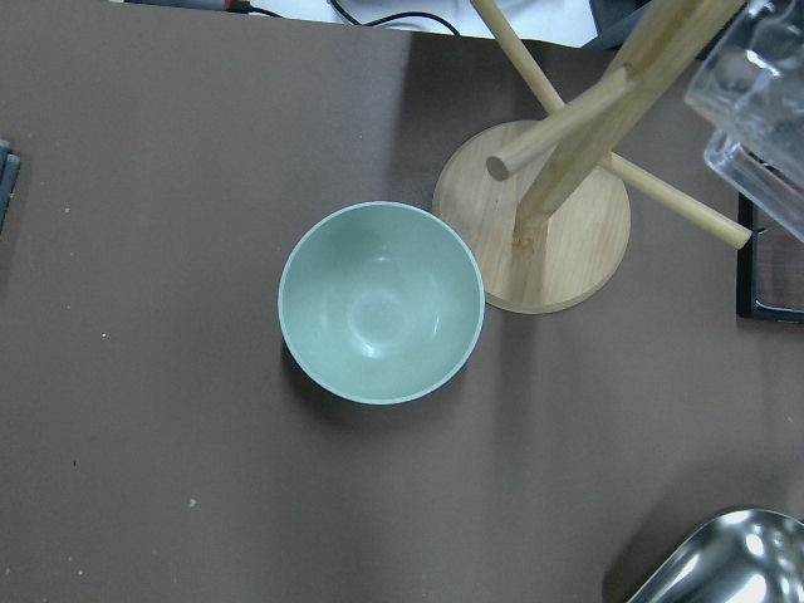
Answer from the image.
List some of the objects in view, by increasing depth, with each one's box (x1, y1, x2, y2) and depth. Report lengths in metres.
wooden mug rack: [432, 0, 751, 314]; 0.386 m
light green bowl: [279, 201, 485, 405]; 0.423 m

